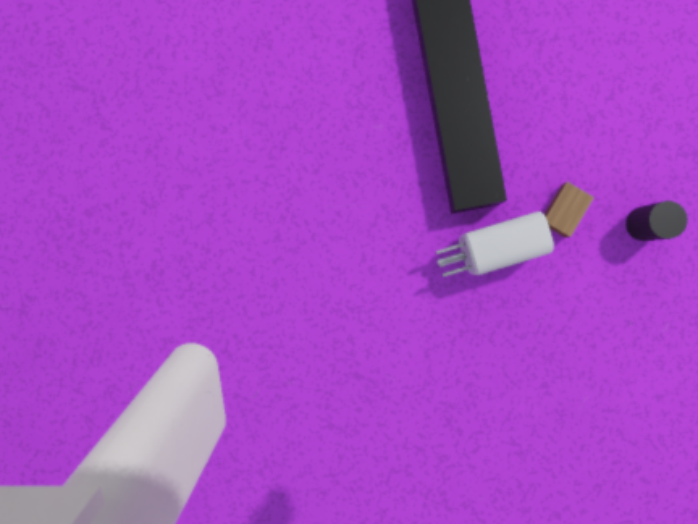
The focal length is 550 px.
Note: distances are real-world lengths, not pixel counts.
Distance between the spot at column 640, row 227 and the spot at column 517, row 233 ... 7.4 cm
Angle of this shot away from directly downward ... 5°
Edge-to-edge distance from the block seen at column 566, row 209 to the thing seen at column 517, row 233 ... 0.5 cm
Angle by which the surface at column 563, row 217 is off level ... 0°
